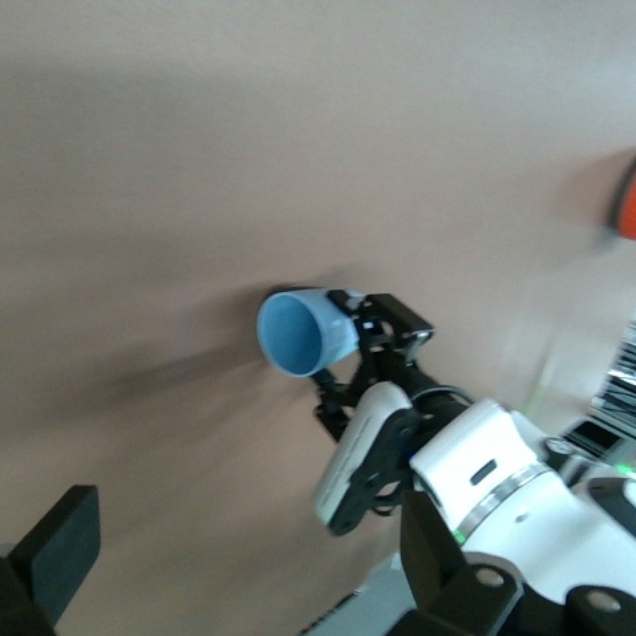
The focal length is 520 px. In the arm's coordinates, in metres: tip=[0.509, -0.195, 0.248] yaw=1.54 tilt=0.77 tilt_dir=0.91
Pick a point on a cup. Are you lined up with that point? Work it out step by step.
Cup: pixel (303, 332)
Spot straight below the gripper: (29, 276)
Gap right in the picture ~ 0.215 m
Gap up in the picture ~ -0.110 m
Picture right, in the arm's axes = (cos(yaw), sin(yaw)) = (cos(1.54), sin(1.54)) = (0.031, 1.000)
Picture up, in the arm's axes = (-sin(yaw), cos(yaw)) = (-1.000, 0.031)
Move = gap right * picture right + gap up * picture up = 0.215 * (0.031, 1.000) + (-0.110) * (-1.000, 0.031) = (0.117, 0.212) m
Goal = tip + move = (0.509, -0.195) + (0.117, 0.212) = (0.626, 0.017) m
Length of the move = sqrt(0.117**2 + 0.212**2) = 0.242 m
Lined up (within 0.02 m)? 0.242 >= 0.02, so no
